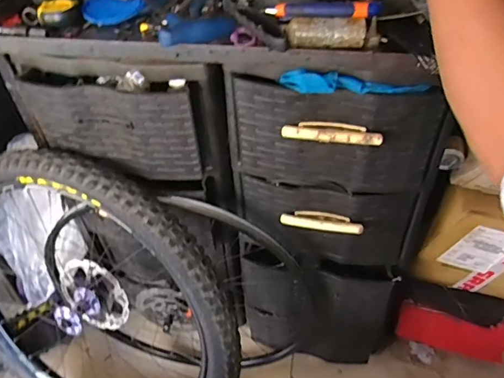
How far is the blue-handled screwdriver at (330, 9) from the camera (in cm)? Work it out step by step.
Opposite edges: (264, 11), (381, 9)
True size across the line of sight: about 15.7 cm
Apparent size = sqrt((381 - 264)^2 + (11 - 9)^2) = 117 px
Focal length: about 440 px
Distance = focal length * true size / apparent size = 440 * 15.7 / 117 = 59.0 cm
